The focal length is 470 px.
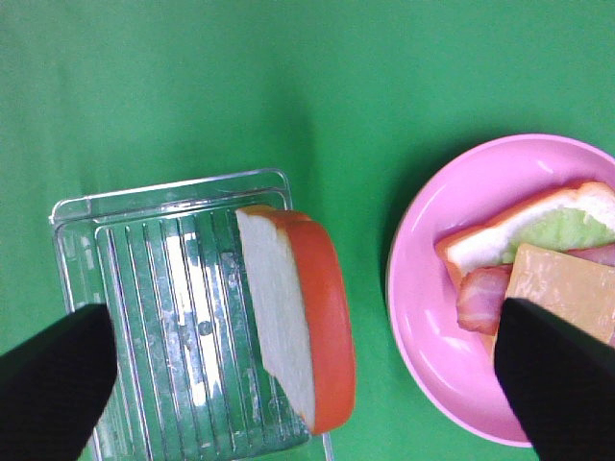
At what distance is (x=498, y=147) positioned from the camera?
316mm

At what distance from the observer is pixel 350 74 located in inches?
13.02

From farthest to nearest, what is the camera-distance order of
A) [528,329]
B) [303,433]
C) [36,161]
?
[303,433] > [36,161] > [528,329]

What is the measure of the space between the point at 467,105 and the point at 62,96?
27.4cm

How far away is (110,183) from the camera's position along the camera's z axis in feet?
1.017

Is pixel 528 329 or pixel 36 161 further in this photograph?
pixel 36 161

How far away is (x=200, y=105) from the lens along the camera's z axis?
0.318 meters

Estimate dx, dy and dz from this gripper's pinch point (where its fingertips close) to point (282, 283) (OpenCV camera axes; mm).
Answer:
(-11, 3, 103)

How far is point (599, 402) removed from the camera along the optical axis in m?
0.084

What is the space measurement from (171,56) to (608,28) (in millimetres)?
318

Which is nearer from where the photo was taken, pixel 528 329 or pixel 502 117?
pixel 528 329

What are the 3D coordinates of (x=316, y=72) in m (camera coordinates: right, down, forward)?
(0.008, -0.095, 0.328)

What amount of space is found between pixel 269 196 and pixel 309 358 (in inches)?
5.71

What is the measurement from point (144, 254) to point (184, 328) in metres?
0.056

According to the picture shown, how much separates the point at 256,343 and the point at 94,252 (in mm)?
122

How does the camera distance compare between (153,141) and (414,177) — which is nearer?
(153,141)

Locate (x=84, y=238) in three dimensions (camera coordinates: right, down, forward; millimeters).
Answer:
(-144, 19, 310)

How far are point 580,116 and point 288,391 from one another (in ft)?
0.942

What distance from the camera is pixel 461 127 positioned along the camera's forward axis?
341 mm

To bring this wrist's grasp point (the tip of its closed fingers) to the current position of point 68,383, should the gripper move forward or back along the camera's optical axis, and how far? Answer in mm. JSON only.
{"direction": "back", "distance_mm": 22}

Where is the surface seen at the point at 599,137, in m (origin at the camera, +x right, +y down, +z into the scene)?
(0.218, -0.053, 0.355)

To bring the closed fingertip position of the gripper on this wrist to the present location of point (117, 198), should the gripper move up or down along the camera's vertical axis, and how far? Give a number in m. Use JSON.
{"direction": "up", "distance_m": 0.038}

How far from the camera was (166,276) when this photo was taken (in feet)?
1.039

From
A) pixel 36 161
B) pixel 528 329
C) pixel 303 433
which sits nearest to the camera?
pixel 528 329

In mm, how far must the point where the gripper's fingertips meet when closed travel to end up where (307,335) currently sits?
75

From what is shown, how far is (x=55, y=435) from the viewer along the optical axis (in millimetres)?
94

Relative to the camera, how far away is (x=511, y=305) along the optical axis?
0.114 m
